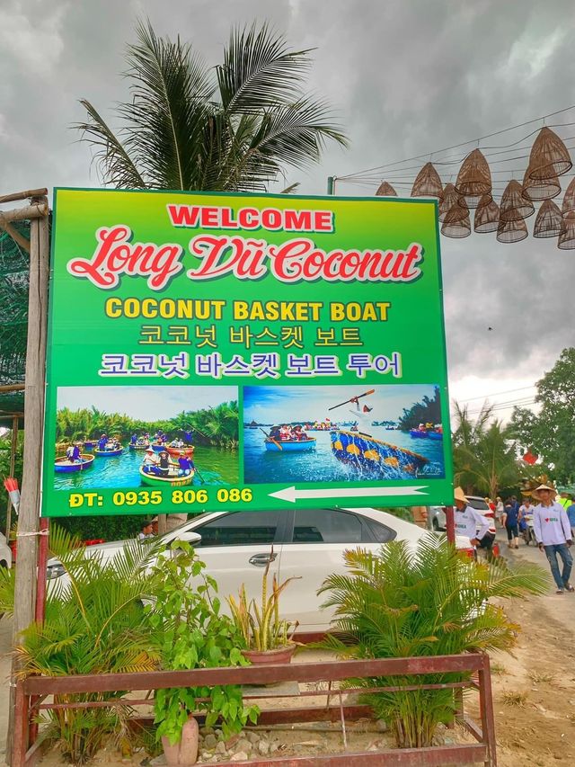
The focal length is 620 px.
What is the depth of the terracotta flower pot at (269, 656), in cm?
393.4
